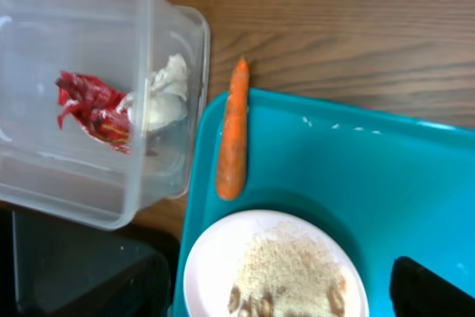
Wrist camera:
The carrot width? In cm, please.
~2.1 cm.
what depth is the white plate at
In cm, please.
~30.5 cm.
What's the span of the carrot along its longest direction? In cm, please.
~12.1 cm.
